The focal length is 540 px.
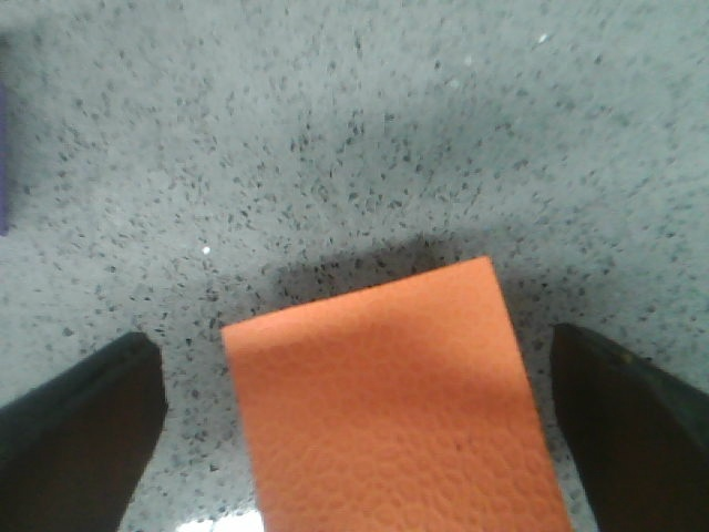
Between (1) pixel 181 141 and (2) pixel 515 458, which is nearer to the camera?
(2) pixel 515 458

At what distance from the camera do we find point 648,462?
2.89 inches

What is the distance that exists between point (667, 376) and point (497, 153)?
11.8 cm

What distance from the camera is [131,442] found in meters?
0.088

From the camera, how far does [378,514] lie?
0.107 meters

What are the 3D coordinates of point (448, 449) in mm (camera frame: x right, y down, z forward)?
(18, 41, 108)

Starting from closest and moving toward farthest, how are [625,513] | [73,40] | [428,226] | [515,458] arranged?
[625,513]
[515,458]
[428,226]
[73,40]

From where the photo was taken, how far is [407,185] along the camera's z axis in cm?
18.3

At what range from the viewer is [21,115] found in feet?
0.639

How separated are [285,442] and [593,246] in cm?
11.7

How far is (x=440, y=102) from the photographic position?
18.8cm

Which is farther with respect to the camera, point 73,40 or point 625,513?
point 73,40

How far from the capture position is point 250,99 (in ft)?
0.632

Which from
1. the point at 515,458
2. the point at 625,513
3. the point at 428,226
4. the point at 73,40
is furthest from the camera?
the point at 73,40

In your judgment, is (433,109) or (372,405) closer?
(372,405)

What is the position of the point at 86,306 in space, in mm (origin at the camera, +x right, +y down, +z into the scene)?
(-88, 21, 180)

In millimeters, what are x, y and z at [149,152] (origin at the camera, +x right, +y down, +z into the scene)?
(-72, -31, 190)

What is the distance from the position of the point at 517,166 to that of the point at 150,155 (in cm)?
12.6

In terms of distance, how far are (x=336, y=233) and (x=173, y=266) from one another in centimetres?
5.5

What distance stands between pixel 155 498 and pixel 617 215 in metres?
0.170

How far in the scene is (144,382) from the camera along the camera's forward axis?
9.1 centimetres

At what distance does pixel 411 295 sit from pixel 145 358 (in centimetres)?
5.3

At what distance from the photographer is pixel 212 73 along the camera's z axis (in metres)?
0.195
